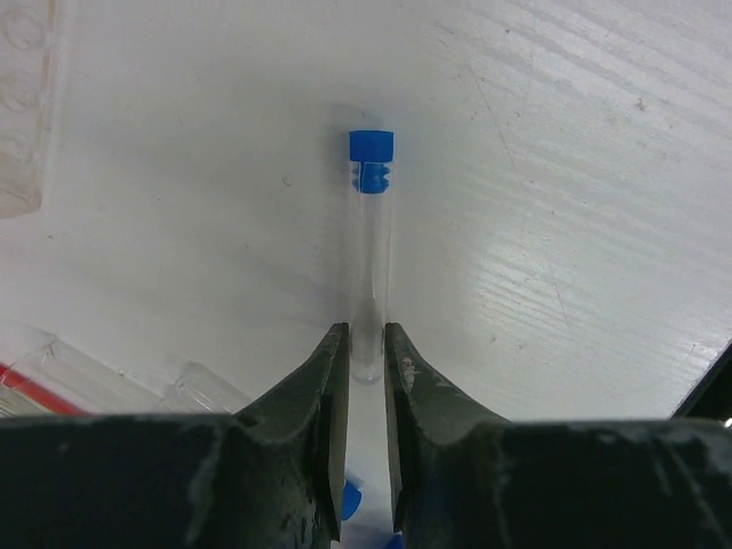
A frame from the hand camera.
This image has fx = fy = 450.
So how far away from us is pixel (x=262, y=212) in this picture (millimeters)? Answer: Its depth is about 145 mm.
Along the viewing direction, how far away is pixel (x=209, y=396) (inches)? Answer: Roughly 6.8 in from the viewpoint.
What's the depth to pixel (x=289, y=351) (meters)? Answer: Its depth is about 0.162 m.
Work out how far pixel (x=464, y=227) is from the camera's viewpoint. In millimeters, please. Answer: 139 mm from the camera.
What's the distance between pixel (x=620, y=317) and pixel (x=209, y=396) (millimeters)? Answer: Around 151 mm, point to point.
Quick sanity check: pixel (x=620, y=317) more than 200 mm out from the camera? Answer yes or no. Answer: No
